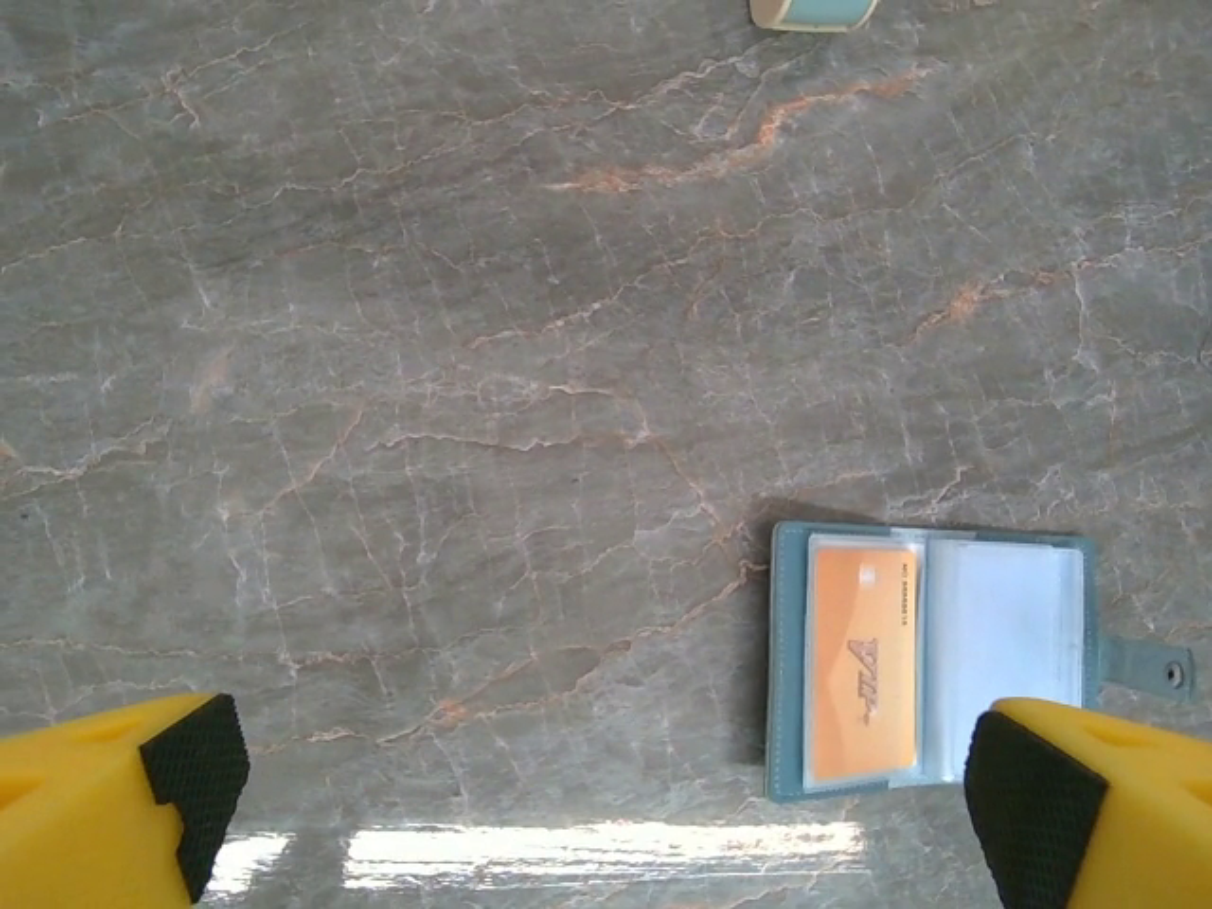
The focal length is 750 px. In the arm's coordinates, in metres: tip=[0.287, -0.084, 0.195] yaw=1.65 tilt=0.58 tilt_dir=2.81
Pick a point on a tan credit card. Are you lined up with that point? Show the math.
Tan credit card: pixel (864, 588)
Spot straight below the gripper: (485, 590)
Error right in the picture ~ 0.146 m
Error up in the picture ~ -0.003 m
Picture right, in the arm's axes = (cos(yaw), sin(yaw)) = (cos(1.65), sin(1.65)) = (-0.079, 0.997)
Picture up, in the arm's axes = (-sin(yaw), cos(yaw)) = (-0.997, -0.079)
Move = error right * picture right + error up * picture up = 0.146 * (-0.079, 0.997) + (-0.003) * (-0.997, -0.079) = (-0.009, 0.146) m
Goal = tip + move = (0.287, -0.084) + (-0.009, 0.146) = (0.278, 0.062) m
Length of the move = sqrt((-0.009)**2 + 0.146**2) = 0.146 m
Lined up (within 0.02 m)? 0.146 >= 0.02, so no
